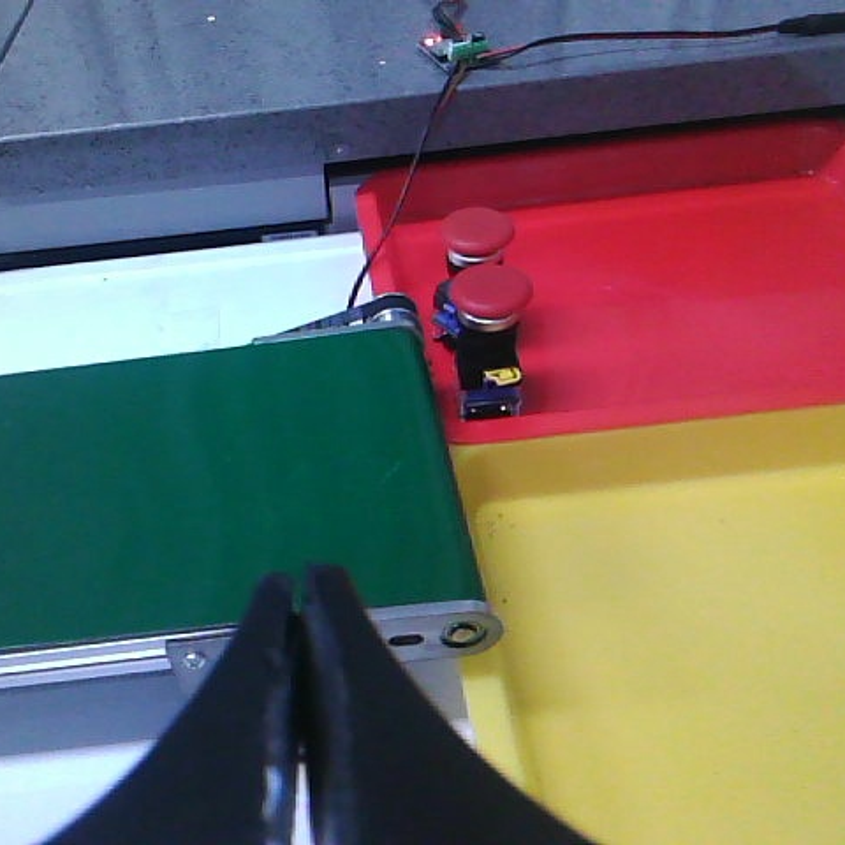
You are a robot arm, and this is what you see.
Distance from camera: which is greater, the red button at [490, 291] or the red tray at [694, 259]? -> The red tray.
